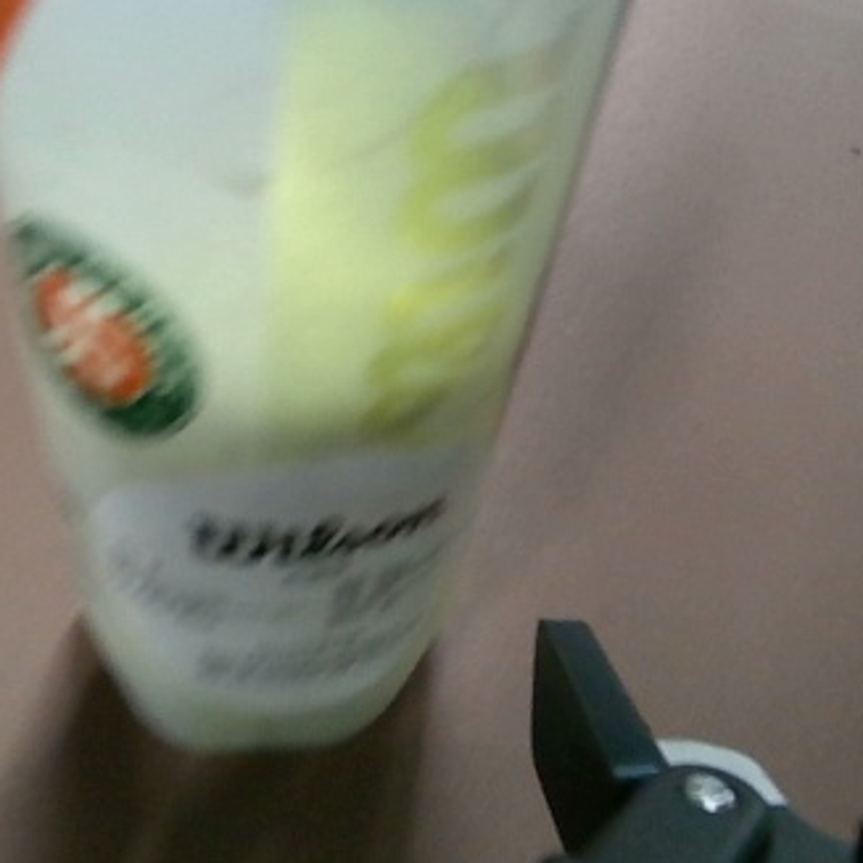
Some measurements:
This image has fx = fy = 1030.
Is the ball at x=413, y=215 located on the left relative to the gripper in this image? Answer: nope
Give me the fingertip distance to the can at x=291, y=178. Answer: roughly 10 centimetres
